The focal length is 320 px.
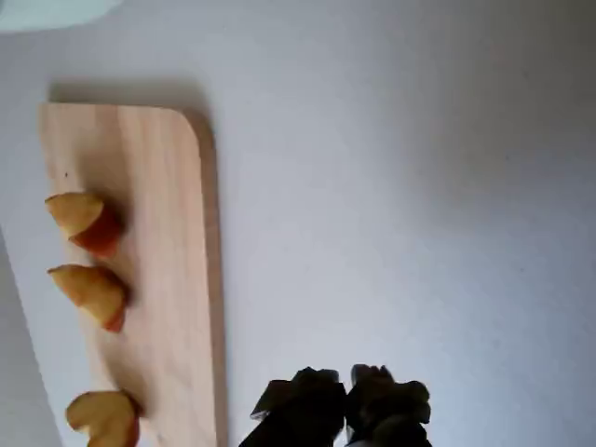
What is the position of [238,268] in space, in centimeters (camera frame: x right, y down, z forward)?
(-1.7, 1.2, 16.6)

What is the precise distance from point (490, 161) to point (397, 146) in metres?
0.027

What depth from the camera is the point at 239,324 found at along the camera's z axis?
7.05 inches

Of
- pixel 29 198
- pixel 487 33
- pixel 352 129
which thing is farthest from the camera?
pixel 29 198

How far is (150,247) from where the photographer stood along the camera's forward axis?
0.197 meters

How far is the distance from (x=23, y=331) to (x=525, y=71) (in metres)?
0.535

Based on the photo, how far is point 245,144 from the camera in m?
0.141

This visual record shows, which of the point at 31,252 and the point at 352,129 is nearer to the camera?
the point at 352,129

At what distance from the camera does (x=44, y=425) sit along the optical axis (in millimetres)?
455

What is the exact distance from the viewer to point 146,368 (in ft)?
0.819

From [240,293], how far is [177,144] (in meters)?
0.081

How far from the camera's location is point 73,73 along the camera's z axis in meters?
0.198

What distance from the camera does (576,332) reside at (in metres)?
0.096

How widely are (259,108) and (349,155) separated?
0.142ft

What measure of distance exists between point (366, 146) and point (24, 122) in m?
0.275

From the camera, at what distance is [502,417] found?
11.6 centimetres

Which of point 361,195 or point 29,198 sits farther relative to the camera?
point 29,198

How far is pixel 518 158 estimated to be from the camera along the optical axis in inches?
3.62

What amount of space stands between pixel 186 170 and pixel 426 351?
130 mm

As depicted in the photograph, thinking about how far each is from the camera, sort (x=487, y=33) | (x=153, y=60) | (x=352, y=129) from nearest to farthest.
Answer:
(x=487, y=33), (x=352, y=129), (x=153, y=60)

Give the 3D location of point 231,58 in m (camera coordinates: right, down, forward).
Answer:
(-0.017, -0.077, 0.133)

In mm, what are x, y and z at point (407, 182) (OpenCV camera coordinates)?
(46, -21, 110)

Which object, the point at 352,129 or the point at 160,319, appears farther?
the point at 160,319
